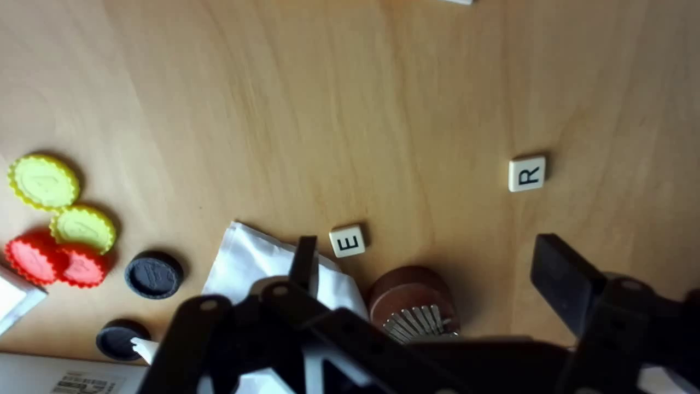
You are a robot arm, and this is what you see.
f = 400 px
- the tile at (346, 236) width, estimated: 1.9 centimetres
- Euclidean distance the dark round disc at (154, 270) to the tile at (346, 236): 11.6 centimetres
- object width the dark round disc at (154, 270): 3.1 centimetres
